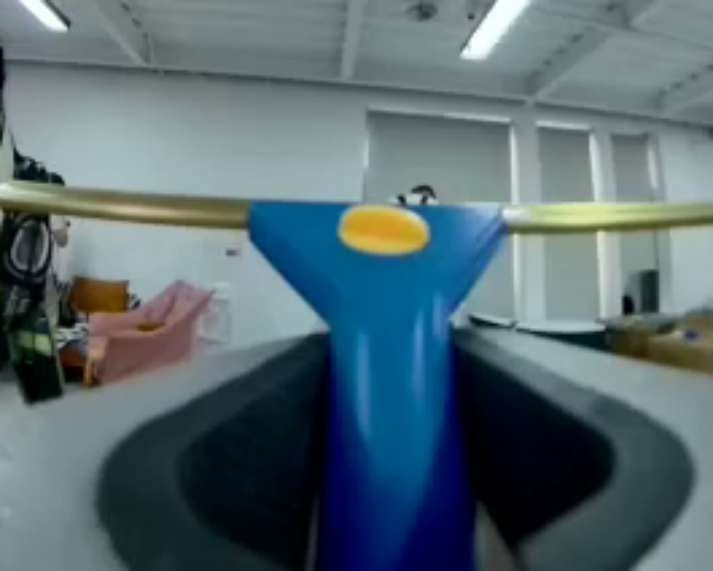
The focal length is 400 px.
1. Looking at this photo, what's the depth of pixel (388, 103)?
11.4 ft
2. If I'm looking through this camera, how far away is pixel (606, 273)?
12.6 ft
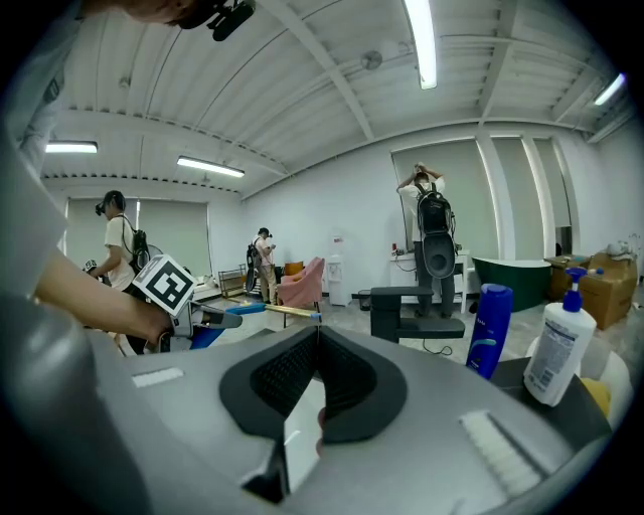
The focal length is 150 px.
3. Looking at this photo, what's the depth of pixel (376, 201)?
7.7 ft
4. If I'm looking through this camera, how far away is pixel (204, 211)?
10.8 ft
